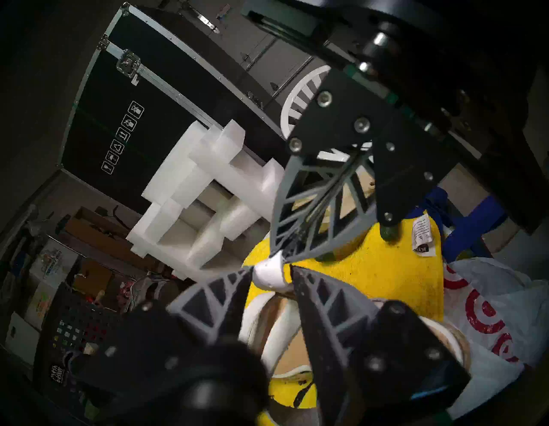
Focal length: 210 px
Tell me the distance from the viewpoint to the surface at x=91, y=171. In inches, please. The depth is 43.8 in.
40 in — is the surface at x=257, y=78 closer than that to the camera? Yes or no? no
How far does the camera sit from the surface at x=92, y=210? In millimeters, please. It's about 2410 mm away.
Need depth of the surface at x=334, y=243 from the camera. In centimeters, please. I'd say 9.1 cm.
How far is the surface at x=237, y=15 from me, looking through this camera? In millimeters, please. 2122 mm.
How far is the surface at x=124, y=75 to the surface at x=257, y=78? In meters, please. 2.152 m
